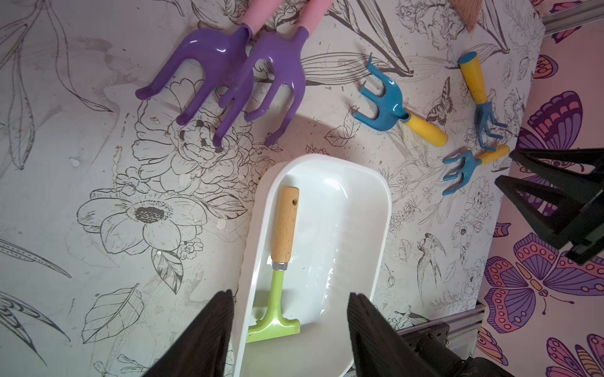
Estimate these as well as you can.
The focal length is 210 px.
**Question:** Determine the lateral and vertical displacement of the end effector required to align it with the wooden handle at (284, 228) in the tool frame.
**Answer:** left by 9 millimeters, down by 58 millimeters

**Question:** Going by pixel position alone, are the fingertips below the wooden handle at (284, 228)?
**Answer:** yes

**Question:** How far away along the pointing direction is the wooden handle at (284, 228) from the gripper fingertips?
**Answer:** 126 millimeters

